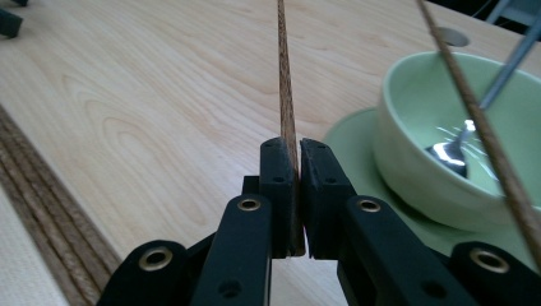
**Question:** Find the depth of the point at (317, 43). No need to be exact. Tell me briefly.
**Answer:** 32 cm, roughly.

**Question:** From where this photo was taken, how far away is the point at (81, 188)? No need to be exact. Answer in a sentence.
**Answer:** The camera is 18 cm from the point at (81, 188).

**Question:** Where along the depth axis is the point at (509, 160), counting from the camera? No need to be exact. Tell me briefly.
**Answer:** About 19 cm from the camera.

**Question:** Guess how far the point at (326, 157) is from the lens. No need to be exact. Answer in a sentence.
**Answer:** It's roughly 9 cm from the lens.

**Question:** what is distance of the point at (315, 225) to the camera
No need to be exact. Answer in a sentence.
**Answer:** I'd say 8 cm.

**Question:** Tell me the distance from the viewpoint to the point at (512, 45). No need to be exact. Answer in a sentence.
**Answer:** It's roughly 35 cm from the lens.

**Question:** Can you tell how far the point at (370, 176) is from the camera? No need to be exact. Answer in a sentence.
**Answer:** The depth is 20 cm.

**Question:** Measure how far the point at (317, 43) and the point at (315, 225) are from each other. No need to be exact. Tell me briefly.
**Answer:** ~28 cm

